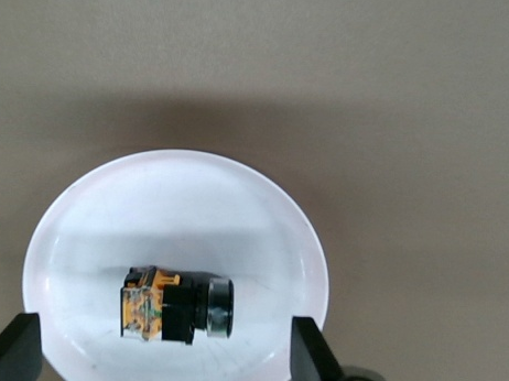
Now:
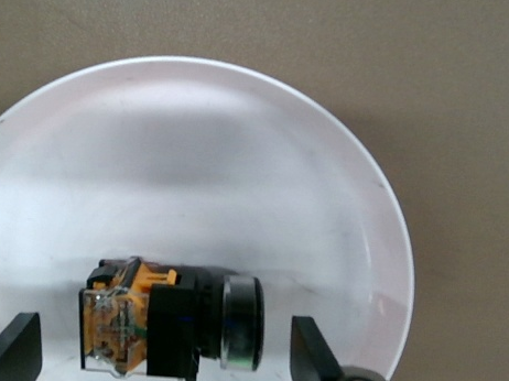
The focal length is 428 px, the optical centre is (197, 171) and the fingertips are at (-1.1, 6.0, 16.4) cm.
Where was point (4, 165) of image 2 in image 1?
[71, 210]
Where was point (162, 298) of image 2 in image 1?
[171, 294]
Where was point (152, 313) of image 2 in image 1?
[165, 302]
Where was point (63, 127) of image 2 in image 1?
[108, 186]
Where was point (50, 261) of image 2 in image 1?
[97, 268]
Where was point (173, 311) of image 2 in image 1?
[178, 301]
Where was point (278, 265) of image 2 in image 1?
[245, 271]
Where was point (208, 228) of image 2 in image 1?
[199, 247]
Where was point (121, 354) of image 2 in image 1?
[146, 327]
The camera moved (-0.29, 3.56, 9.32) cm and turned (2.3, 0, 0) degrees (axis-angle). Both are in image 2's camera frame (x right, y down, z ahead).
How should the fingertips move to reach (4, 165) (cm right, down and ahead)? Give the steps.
Match in image 1: (71, 210)
Lens distortion: small
With the camera's turn undone = (71, 210) rotated by (-2.3, 0, 0) degrees = (70, 227)
Disparity in x = 70 - 4 = 66 px
Pixels from centre = 70 - 197 = -127 px
Depth = (focal length * move right - pixels from centre * move ahead) / disparity = (428 * (-0.29) - (-127) * 9.32) / 66 = (-124.12 - (-1183.64)) / 66 = 1059.52 / 66 = 16.1 cm
Right of the camera = (x - centre x) * depth / focal length = (4 - 197) * 16.1 / 428 = -7.3 cm
Down from the camera = (y - centre y) * depth / focal length = (165 - 171) * 16.1 / 428 = -0.2 cm
Offset = (right, down, depth) - fingertips = (-7.3, -0.2, 16.1) - (-1.1, 6.0, 16.4) = (-6.2, -6.2, -0.3) cm
Between the fingers? no
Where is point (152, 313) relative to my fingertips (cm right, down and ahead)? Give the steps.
Match in image 1: (165, 302)
Lens distortion: small, but the shift is too small to rely on once the turn is undone
Estimated depth: about 15.2 cm
Right of the camera = (x - centre x) * depth / focal length = (152 - 197) * 15.2 / 428 = -1.6 cm
Down from the camera = (y - centre y) * depth / focal length = (313 - 171) * 15.2 / 428 = 5.0 cm
Offset = (right, down, depth) - fingertips = (-1.6, 5.0, 15.2) - (-1.1, 6.0, 16.4) = (-0.5, -1.0, -1.2) cm
Between the fingers? maybe
